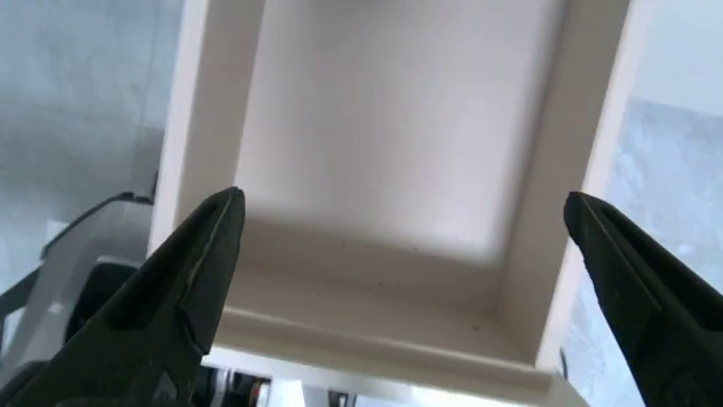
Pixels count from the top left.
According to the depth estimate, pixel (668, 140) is 82.9 cm from the camera.
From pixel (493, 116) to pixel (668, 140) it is 57.1 cm.
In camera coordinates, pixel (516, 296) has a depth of 44.1 cm.
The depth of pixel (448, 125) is 49.3 cm.
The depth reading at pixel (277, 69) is 48.2 cm.
